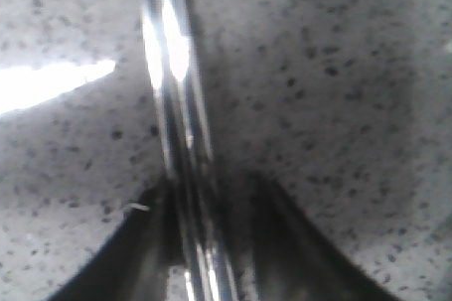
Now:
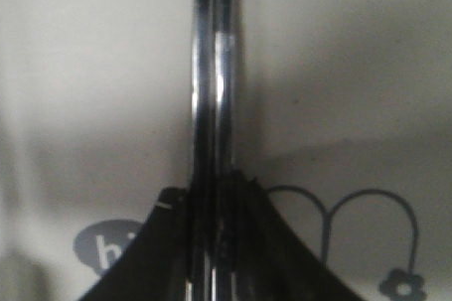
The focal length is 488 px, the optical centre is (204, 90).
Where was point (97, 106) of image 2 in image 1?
out of view
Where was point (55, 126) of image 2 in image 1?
out of view
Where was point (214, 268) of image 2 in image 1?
moved
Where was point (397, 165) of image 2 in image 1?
out of view
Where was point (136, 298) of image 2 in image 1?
on the gripper
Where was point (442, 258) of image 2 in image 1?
out of view
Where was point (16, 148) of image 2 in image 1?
out of view
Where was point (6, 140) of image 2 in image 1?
out of view
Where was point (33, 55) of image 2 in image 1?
out of view
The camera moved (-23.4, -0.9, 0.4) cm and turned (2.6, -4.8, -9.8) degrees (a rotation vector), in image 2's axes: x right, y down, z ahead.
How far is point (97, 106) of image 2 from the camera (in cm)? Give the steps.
Match in image 1: out of view, so can't triangulate
Depth ≈ 12.2 cm
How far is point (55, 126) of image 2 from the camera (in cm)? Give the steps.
Match in image 1: out of view, so can't triangulate
Depth ≈ 12.4 cm
